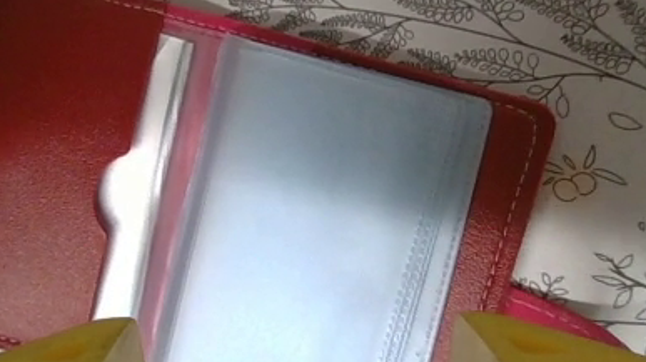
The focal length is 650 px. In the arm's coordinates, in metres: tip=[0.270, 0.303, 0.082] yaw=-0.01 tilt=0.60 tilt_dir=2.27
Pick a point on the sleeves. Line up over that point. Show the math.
Sleeves: pixel (284, 231)
Going straight down, the gripper lands at: (407, 248)
Error right in the picture ≈ -0.032 m
Error up in the picture ≈ 0.003 m
Picture right, in the arm's axes = (cos(yaw), sin(yaw)) = (cos(-0.01), sin(-0.01)) = (1.000, -0.010)
Picture up, in the arm's axes = (-sin(yaw), cos(yaw)) = (0.010, 1.000)
Move = error right × picture right + error up × picture up = -0.032 × (1.000, -0.010) + 0.003 × (0.010, 1.000) = (-0.032, 0.003) m
New position = tip + move = (0.270, 0.303) + (-0.032, 0.003) = (0.238, 0.306) m
Distance to move = √((-0.032)² + 0.003²) = 0.032 m
Already lined up (within 0.02 m)? 0.032 ≥ 0.02, so no
